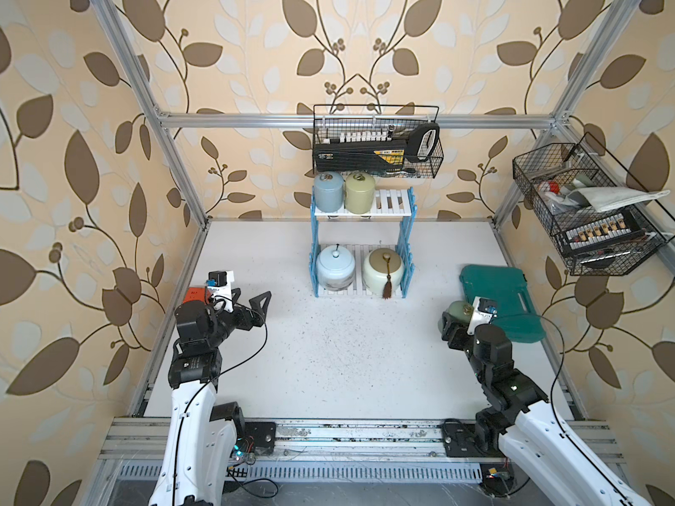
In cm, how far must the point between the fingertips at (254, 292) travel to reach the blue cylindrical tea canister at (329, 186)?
33.3
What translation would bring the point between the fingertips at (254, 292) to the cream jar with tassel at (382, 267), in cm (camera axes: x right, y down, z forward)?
34.9, -5.5, 15.2
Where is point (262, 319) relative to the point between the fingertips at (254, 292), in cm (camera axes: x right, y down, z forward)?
3.7, 5.2, -7.7
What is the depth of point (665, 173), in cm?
63.7
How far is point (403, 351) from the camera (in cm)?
90.1
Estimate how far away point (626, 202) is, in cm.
61.8
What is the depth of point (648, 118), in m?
0.681
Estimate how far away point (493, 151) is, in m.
1.029
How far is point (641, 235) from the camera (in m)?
0.638
